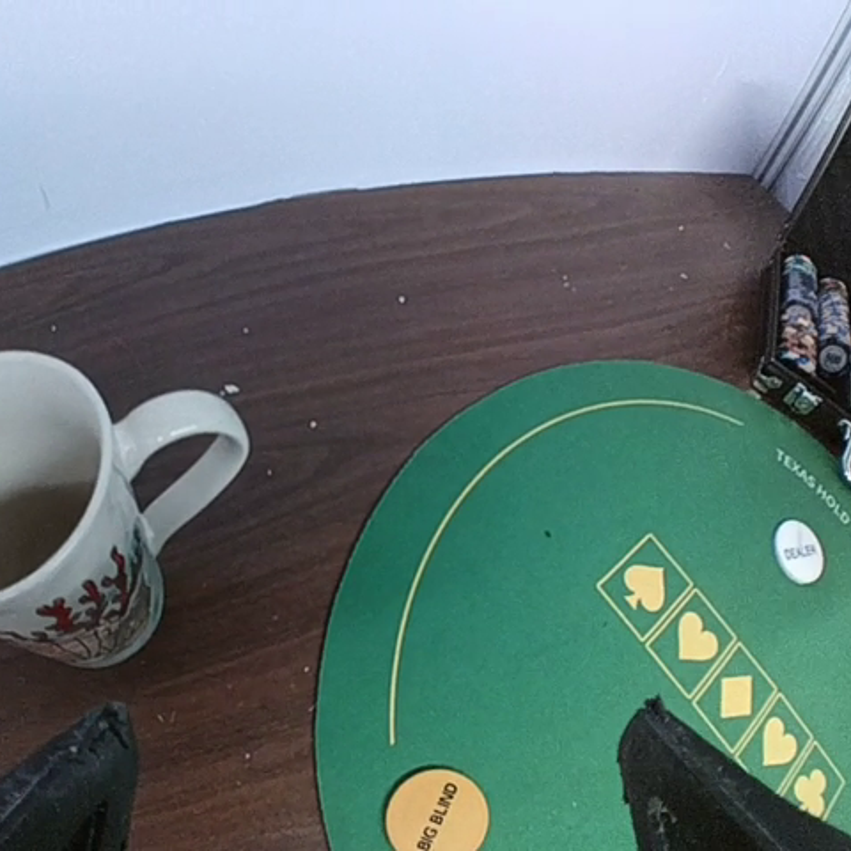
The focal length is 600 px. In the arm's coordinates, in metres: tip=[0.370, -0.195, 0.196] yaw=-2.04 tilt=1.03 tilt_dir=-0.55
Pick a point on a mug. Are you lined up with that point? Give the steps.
Mug: at (20, 515)
Spot straight below the gripper: (329, 778)
Gap right in the image ≈ -0.145 m
Gap up in the image ≈ 0.093 m
Image right, in the arm's axes = (cos(yaw), sin(yaw)) = (cos(-2.04), sin(-2.04)) = (-0.452, -0.892)
Image up, in the arm's axes = (-sin(yaw), cos(yaw)) = (0.892, -0.452)
Move = gap right × image right + gap up × image up = -0.145 × (-0.452, -0.892) + 0.093 × (0.892, -0.452) = (0.148, 0.087) m
Target = tip + move = (0.370, -0.195) + (0.148, 0.087) = (0.518, -0.108) m
Length of the move = √(0.148² + 0.087²) = 0.172 m
Lined up (within 0.02 m)? 0.172 ≥ 0.02, so no
